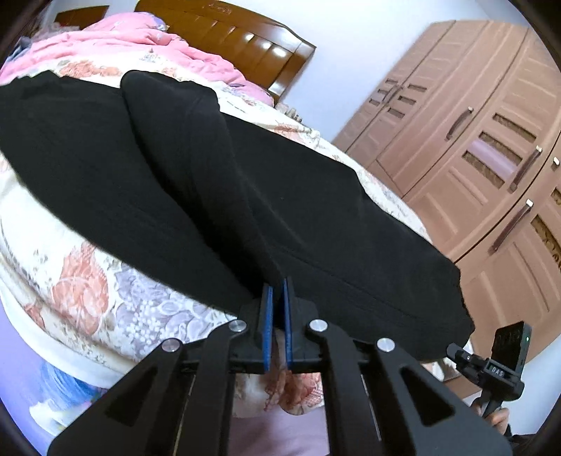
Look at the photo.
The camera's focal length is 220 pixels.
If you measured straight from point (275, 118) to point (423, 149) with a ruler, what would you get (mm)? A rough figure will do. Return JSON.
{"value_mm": 759}
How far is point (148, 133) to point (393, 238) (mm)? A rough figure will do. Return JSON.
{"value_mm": 342}
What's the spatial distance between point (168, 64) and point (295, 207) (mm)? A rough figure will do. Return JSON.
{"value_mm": 575}
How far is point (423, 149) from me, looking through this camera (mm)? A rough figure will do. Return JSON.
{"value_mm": 790}
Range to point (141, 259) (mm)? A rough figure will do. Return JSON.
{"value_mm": 111}
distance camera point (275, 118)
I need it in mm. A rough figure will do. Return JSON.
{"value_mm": 459}
